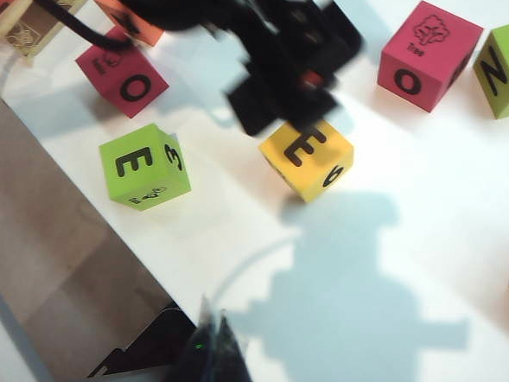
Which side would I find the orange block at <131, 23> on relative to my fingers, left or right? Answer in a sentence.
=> The lateral correction needed for the orange block at <131, 23> is to the left.
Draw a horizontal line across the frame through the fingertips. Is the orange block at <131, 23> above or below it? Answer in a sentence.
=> The orange block at <131, 23> appears above the fingertips in the frame.
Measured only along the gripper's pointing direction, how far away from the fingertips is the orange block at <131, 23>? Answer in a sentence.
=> In the gripper's forward direction, the gap from the tips to the orange block at <131, 23> measures 33.4 cm.
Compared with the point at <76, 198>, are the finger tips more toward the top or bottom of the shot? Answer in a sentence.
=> The finger tips are nearer the bottom of the shot than the point at <76, 198>.
